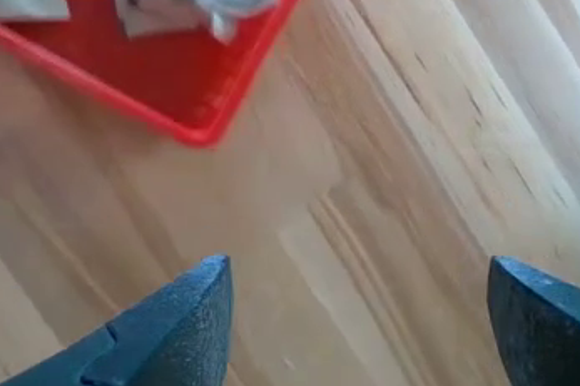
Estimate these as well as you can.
how much to nudge the hand left or right for the red basket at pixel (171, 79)
I need it in millimeters. Leave out the unit. Count right as positive. -> -68
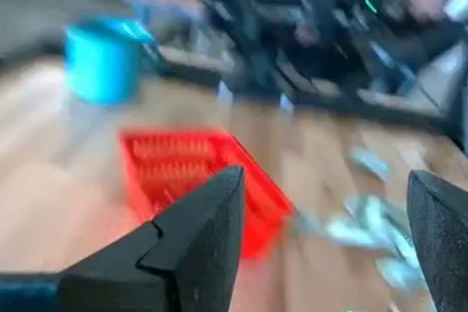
how much to nudge the hand left or right for the red basket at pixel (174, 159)
I need it in millimeters. Leave out the unit. Use signs: + is right. -> -132
